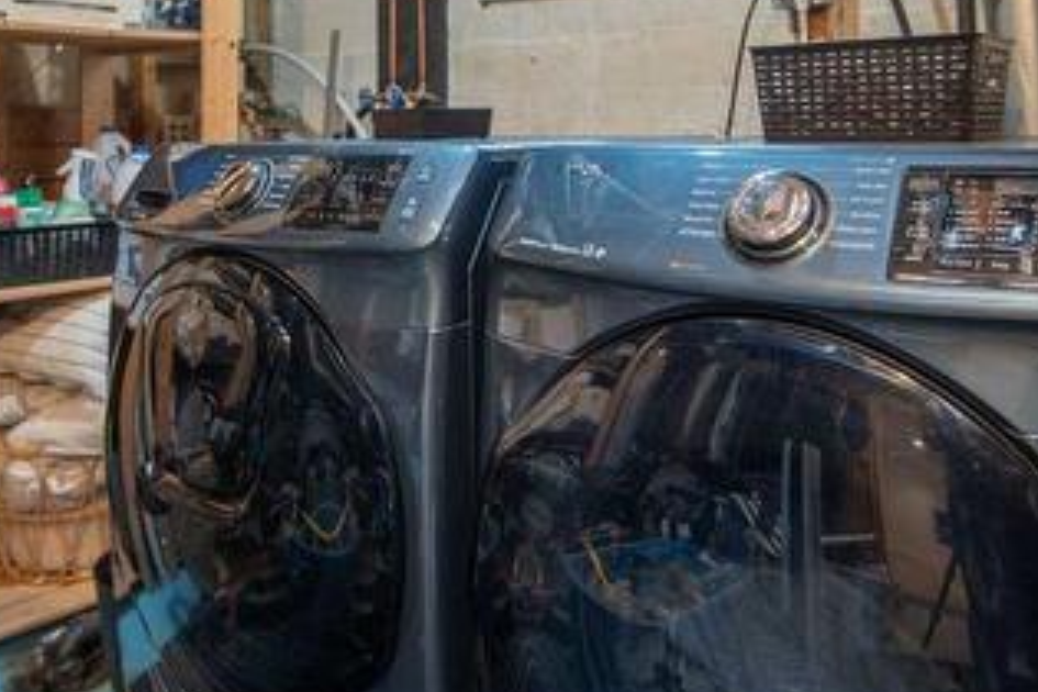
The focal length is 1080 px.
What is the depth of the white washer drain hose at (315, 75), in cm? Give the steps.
Edge pixels: (259, 40), (363, 139)
Real span: about 34.9 cm
Span in pixels = sqrt((363 - 259)^2 + (139 - 40)^2) = 144 px
Depth = focal length * real span / span in pixels = 1080 * 34.9 / 144 = 261.8 cm
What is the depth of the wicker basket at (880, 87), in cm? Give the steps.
Edge pixels: (754, 86), (1008, 86)
Real span: about 29.4 cm
Span in pixels = 1008 - 754 = 254 px
Depth = focal length * real span / span in pixels = 1080 * 29.4 / 254 = 125.0 cm
